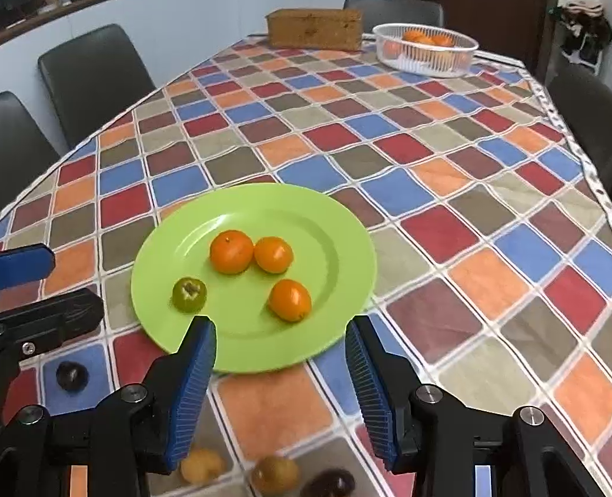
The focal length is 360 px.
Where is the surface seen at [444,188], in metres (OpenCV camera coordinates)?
(0.168, -0.070, 0.411)

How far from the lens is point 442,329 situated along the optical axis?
0.921 ft

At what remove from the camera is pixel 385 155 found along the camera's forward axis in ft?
1.523

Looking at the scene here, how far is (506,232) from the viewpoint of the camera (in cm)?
35.8

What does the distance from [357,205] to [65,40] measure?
1.094m

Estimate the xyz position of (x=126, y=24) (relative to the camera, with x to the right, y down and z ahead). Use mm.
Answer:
(-652, -823, 1028)

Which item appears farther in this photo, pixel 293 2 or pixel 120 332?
pixel 293 2

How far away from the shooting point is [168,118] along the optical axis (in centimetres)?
58.1

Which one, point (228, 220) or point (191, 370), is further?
point (228, 220)

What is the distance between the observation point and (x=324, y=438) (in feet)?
0.733

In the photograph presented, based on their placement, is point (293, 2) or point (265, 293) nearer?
point (265, 293)

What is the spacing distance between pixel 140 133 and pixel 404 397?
60.3cm

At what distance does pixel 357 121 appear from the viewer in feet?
1.756

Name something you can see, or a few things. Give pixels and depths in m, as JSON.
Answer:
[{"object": "dark fruit", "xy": [330, 487], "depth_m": 0.181}]

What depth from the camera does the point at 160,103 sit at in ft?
2.100

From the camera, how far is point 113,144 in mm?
525

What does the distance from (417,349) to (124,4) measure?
4.651 ft

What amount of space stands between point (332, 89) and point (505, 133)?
0.326 m
